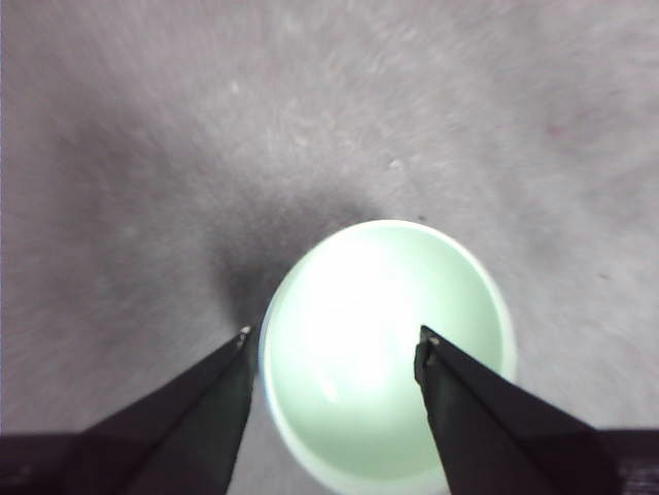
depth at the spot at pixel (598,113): 43.7 cm
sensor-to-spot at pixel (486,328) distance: 27.4 cm
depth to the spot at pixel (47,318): 27.5 cm
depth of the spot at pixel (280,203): 33.3 cm
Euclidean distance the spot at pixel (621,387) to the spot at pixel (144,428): 39.4 cm
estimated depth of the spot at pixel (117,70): 32.6 cm
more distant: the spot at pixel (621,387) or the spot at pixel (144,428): the spot at pixel (621,387)
